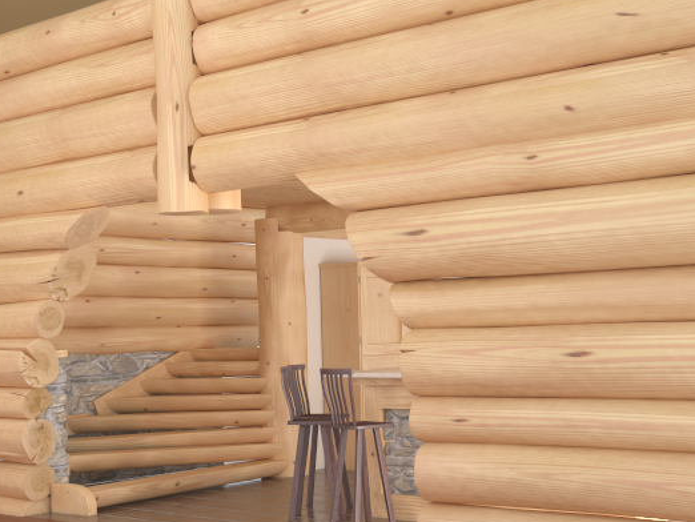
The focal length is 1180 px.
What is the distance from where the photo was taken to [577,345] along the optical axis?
23.1 ft

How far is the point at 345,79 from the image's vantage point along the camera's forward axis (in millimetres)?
8311

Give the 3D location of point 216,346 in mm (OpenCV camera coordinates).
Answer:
(-1593, 1042, 14272)

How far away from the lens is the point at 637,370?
22.3 ft

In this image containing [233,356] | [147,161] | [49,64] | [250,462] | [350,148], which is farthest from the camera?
[233,356]

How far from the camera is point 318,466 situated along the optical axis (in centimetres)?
1374

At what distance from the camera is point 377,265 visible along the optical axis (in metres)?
8.04

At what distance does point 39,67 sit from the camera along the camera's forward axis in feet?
35.7

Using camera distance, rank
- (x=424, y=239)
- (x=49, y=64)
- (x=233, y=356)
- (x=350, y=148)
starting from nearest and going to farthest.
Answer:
(x=424, y=239)
(x=350, y=148)
(x=49, y=64)
(x=233, y=356)

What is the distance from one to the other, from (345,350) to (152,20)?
5.30m

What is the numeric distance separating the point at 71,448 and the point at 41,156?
3.11 metres

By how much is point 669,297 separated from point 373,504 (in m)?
4.18

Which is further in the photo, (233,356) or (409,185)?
(233,356)

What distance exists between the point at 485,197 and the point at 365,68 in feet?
4.30

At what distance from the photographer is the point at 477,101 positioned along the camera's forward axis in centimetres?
759

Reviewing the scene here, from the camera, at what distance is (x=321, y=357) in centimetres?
1389

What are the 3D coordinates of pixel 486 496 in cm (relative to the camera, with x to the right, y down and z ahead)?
(89, 149, 745)

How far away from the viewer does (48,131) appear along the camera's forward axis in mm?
10479

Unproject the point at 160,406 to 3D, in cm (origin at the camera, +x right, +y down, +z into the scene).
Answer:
(-209, 163, 1307)

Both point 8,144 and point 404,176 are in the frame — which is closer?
point 404,176

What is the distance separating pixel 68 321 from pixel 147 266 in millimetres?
1322

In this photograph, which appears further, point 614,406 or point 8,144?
point 8,144

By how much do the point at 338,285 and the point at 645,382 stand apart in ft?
23.7
